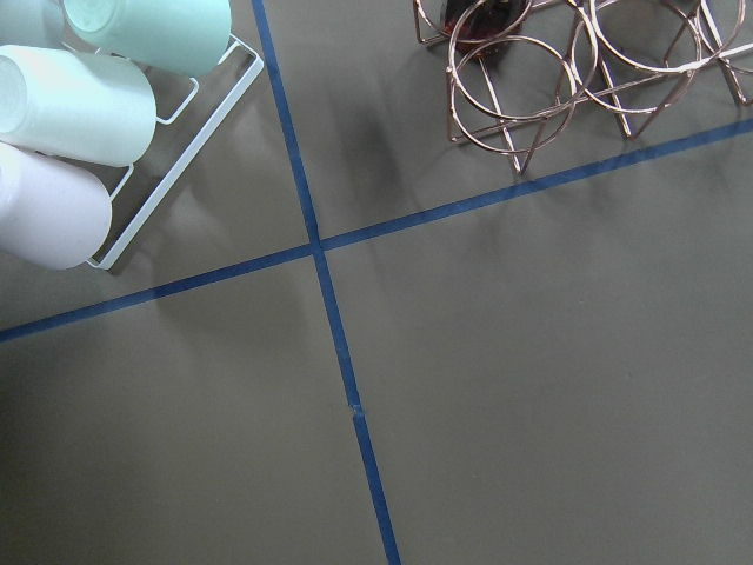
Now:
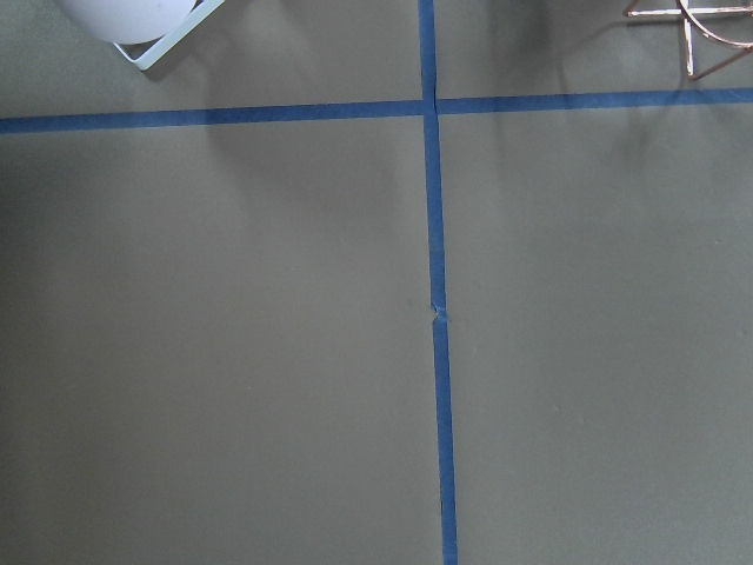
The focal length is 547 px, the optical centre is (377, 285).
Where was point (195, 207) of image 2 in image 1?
[156, 363]
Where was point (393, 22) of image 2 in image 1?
[277, 192]
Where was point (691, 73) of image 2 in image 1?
[519, 168]
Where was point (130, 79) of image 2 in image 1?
[99, 280]
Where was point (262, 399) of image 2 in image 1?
[228, 509]
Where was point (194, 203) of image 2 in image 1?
[155, 359]
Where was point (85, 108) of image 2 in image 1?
[71, 306]
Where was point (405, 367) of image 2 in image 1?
[338, 462]
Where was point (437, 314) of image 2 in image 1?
[354, 411]
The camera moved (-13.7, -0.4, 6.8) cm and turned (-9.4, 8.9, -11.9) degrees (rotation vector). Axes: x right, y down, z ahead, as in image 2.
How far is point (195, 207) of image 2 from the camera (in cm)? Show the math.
Match in image 1: (156, 363)
Lens distortion: small
Without the rotation = (156, 363) rotated by (9.4, -8.9, 11.9) degrees = (48, 216)
Disparity in x = 48 - 195 = -147 px
Pixels from centre = 48 - 377 = -329 px
Depth = (focal length * move right - pixels from centre * move ahead) / disparity = (547 * (-13.7) - (-329) * 6.8) / (-147) = (-7493.9 - (-2237.2)) / (-147) = -5256.7 / (-147) = 35.8 cm
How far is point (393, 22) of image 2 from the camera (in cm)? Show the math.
Match in image 1: (277, 192)
Lens distortion: small
Without the rotation = (277, 192) rotated by (9.4, -8.9, 11.9) degrees = (213, 61)
Disparity in x = 213 - 393 = -180 px
Pixels from centre = 213 - 377 = -164 px
Depth = (focal length * move right - pixels from centre * move ahead) / disparity = (547 * (-13.7) - (-164) * 6.8) / (-180) = (-7493.9 - (-1115.2)) / (-180) = -6378.7 / (-180) = 35.4 cm
